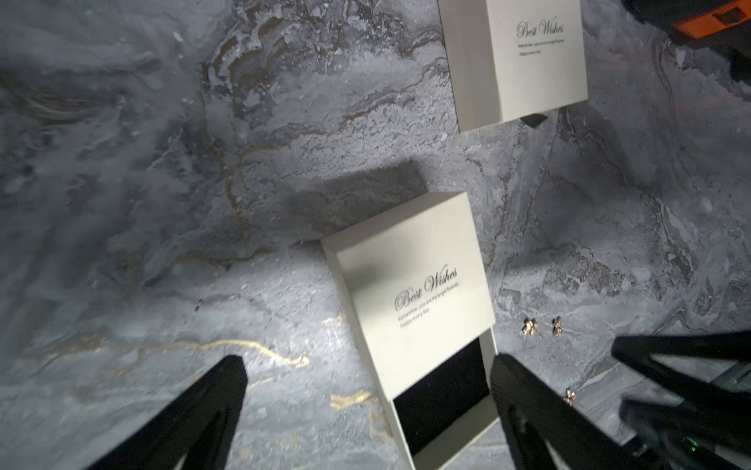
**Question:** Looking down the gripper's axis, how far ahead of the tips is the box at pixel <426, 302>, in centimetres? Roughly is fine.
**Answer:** ~4 centimetres

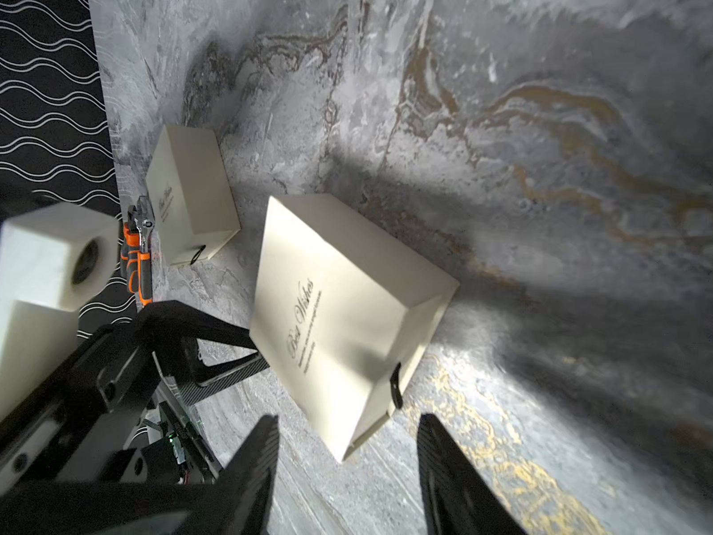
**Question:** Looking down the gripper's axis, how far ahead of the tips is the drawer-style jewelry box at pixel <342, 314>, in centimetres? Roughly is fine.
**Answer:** ~3 centimetres

